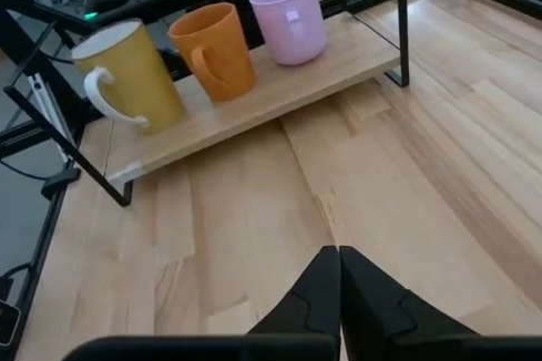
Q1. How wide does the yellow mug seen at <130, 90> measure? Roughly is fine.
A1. 10 centimeters.

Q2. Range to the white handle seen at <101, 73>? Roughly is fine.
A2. 40 centimeters.

